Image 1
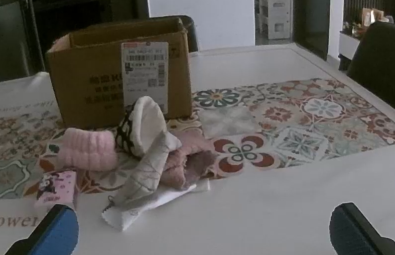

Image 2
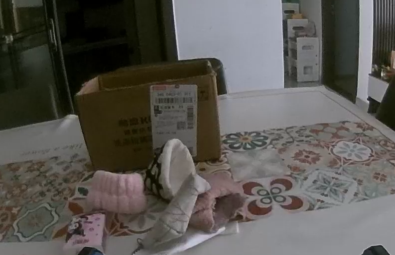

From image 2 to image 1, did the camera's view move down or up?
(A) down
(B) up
(A)

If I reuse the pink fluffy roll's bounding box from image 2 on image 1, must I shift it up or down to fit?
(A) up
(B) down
(A)

